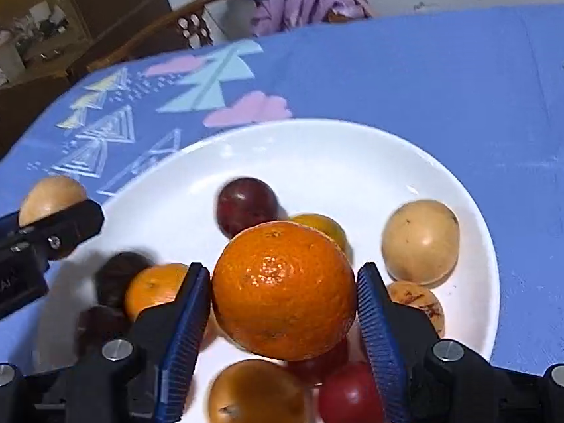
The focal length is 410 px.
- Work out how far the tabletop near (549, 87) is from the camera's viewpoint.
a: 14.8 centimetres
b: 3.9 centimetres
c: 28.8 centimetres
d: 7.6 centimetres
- c: 28.8 centimetres
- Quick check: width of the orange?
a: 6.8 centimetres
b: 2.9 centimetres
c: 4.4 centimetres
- c: 4.4 centimetres
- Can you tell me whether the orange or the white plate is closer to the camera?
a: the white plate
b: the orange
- b: the orange
